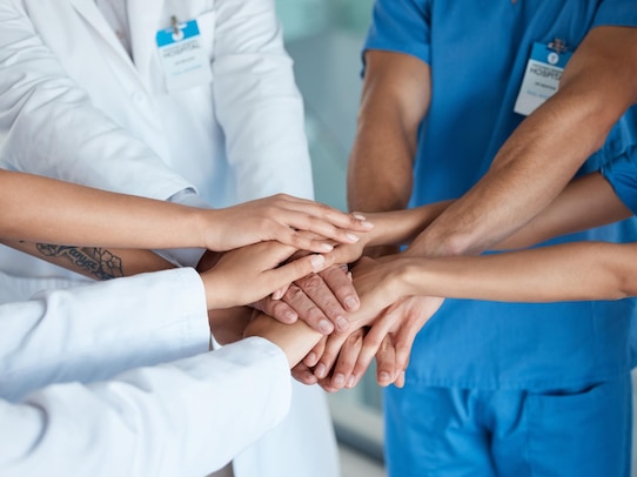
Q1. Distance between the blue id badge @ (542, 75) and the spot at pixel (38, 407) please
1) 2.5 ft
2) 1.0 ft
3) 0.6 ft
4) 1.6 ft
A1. 1) 2.5 ft

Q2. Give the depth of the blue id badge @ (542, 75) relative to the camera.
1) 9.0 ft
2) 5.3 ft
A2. 2) 5.3 ft

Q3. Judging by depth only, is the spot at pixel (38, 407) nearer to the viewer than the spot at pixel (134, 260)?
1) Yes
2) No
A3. 1) Yes

